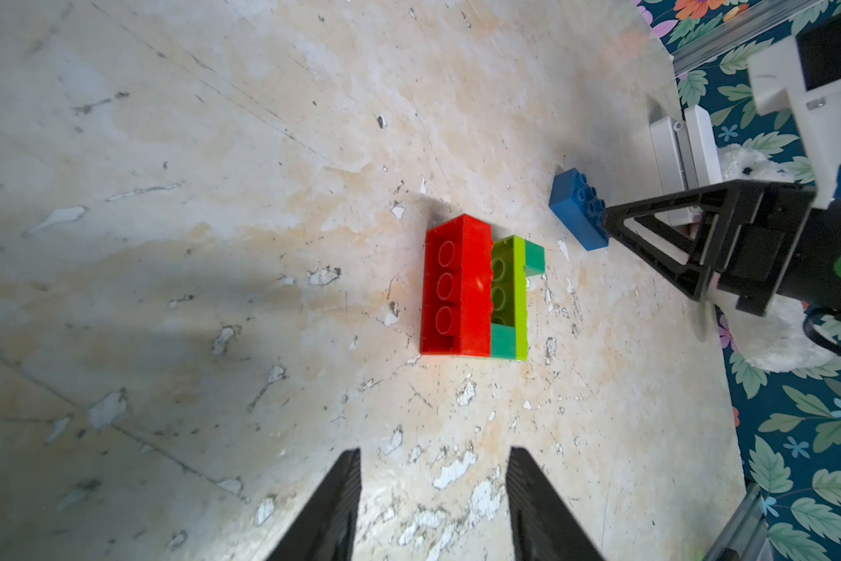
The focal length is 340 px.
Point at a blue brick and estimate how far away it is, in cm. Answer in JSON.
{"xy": [575, 203], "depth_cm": 26.5}
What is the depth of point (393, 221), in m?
0.18
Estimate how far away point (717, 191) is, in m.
0.19
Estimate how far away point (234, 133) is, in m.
0.14
